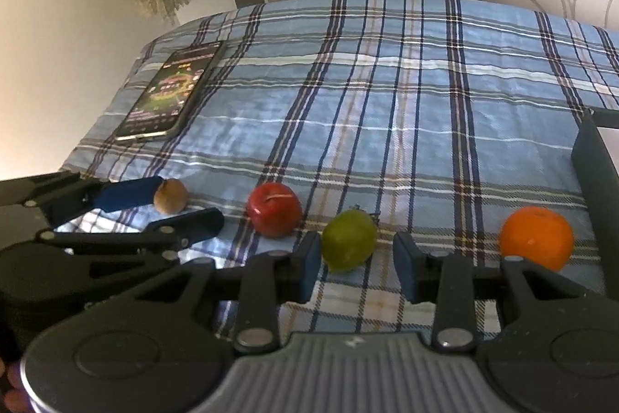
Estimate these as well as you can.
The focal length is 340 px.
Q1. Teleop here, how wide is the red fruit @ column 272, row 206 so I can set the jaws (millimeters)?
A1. I'd say 29 millimeters.

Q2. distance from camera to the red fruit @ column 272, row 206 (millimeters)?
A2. 176 millimeters, roughly.

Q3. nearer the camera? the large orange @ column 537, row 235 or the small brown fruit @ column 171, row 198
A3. The large orange is nearer the lens.

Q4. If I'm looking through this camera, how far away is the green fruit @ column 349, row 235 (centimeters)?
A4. Looks like 14 centimeters.

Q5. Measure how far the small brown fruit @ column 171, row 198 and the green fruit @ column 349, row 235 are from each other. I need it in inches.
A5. That's roughly 5 inches.

